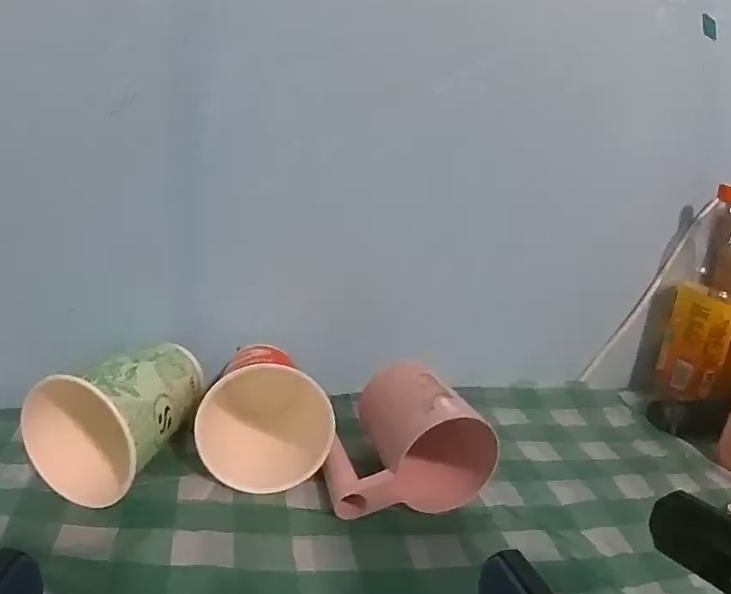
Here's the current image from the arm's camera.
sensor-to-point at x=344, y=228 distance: 43.0 cm
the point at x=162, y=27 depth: 33.5 cm
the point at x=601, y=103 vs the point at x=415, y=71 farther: the point at x=601, y=103
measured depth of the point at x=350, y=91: 39.7 cm
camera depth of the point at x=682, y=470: 42.7 cm
